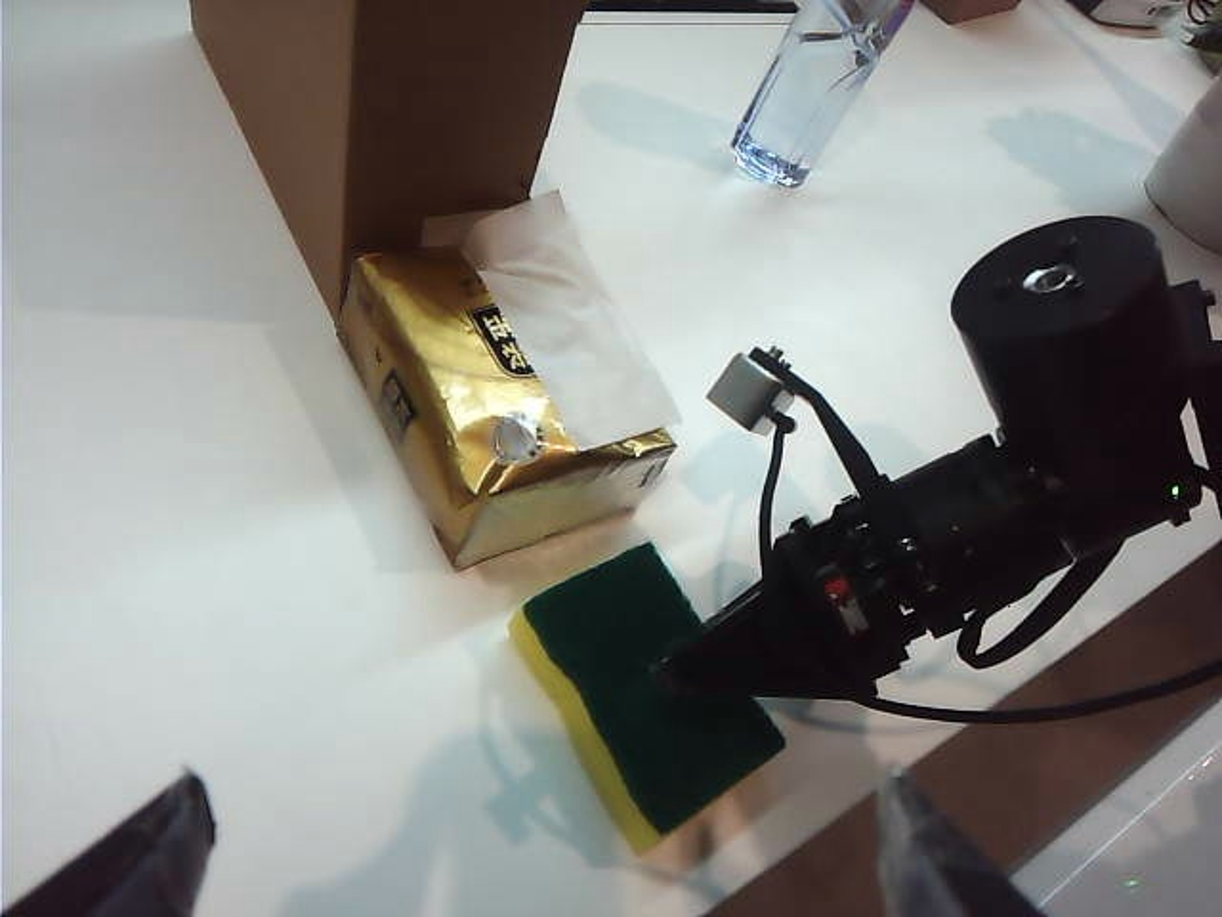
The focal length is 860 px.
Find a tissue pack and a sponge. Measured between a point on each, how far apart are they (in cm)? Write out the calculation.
Tissue pack: at (499, 472), depth: about 34.2 cm
Sponge: at (659, 753), depth: about 33.2 cm
Difference in the image plane: about 12.4 cm
Depth difference = 34.2 - 33.2 = 1.0 cm
Total distance = sqrt(difference in the image plane^2 + depth difference^2) = sqrt(12.4^2 + 1.0^2) = 12.4 cm
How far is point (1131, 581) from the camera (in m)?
0.518
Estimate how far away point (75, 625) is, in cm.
31.4
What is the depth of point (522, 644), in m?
0.367
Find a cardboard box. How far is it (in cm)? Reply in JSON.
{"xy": [388, 113], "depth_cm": 33.5}
